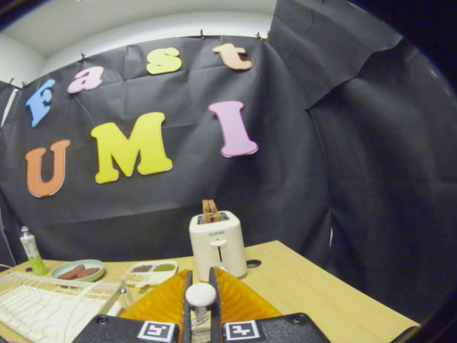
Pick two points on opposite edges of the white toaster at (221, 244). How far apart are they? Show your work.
Physical size ≈ 11.1 cm
Edge pixels: (192, 250), (243, 241)
Size in the image = √((243 − 192)² + (250 − 241)²) = 52 px
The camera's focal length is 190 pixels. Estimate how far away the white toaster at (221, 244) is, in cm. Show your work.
Depth = focal length × physical size / size in the image = 190 × 11.1 / 52 = 40.6 cm
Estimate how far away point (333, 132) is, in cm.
60.5
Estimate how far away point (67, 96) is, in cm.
73.1
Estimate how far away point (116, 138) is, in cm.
74.8
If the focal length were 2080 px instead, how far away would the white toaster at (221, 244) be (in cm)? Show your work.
Depth = focal length × physical size / size in the image = 2080 × 11.1 / 52 = 444.0 cm
